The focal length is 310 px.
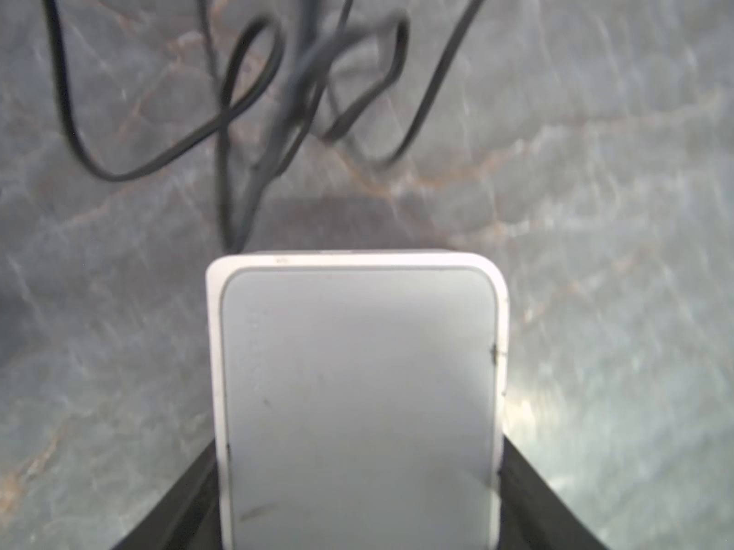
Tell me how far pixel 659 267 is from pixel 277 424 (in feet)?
0.384

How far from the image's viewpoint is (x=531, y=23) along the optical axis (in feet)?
0.287

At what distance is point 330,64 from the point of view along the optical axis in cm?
8.6

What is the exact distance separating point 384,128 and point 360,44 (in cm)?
2.2

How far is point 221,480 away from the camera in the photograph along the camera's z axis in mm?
75

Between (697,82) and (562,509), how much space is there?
113 mm

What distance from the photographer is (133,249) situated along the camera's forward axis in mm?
90

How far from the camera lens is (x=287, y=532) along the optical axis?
77 mm

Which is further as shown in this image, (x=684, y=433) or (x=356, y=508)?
(x=684, y=433)

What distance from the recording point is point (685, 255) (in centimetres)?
9.7

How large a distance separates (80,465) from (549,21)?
0.624 feet

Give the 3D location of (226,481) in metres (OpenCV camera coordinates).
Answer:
(-0.035, 0.047, 0.075)

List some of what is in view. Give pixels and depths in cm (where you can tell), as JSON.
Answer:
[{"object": "grey tabletop", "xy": [49, 333], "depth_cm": 9.2}, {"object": "white switch", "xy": [358, 356]}]

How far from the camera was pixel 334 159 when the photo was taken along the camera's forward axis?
8.9 centimetres

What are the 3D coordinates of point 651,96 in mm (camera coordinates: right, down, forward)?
(80, -47, 91)

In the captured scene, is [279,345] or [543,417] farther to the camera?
[543,417]

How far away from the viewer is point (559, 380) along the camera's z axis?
10.0 cm

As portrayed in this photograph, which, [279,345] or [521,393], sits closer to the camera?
[279,345]
